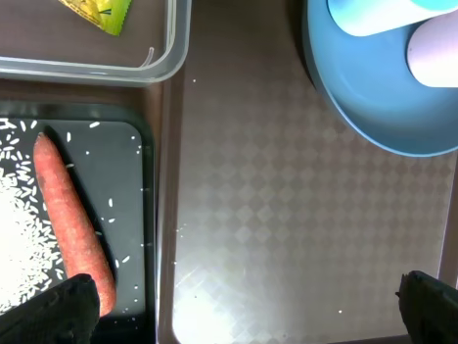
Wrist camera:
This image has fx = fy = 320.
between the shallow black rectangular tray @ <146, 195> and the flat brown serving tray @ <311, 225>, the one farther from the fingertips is the flat brown serving tray.
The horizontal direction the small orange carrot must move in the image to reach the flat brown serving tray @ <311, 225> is right.
